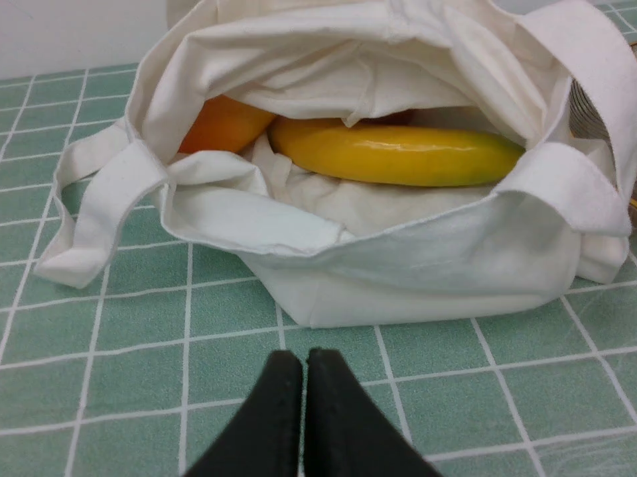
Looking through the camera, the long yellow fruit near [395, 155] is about 13.7 inches away.
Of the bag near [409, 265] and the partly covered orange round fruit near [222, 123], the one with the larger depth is the partly covered orange round fruit.
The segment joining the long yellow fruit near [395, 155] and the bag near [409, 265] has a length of 4.6 inches.
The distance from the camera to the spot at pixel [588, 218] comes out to 8.6 inches.
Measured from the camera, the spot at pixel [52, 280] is 12.7 inches away.
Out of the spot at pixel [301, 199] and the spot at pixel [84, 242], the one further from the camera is the spot at pixel [301, 199].
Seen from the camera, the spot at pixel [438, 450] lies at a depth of 9.9 inches.
